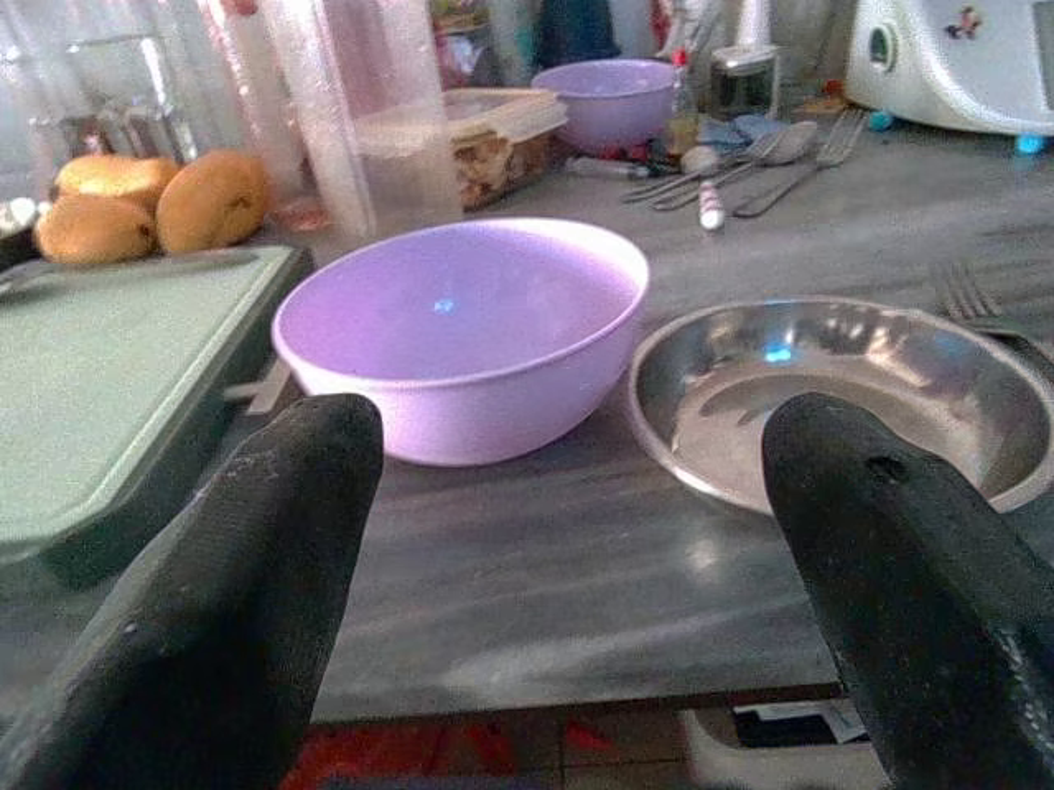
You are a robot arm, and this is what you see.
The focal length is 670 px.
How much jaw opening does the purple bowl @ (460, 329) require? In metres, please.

It's about 0.113 m across.

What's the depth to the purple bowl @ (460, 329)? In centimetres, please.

The purple bowl @ (460, 329) sits about 30.2 cm away.

